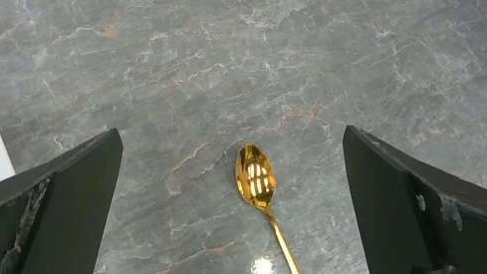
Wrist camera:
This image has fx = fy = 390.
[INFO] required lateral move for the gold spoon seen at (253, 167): right
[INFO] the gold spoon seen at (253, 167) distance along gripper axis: 10.6 cm
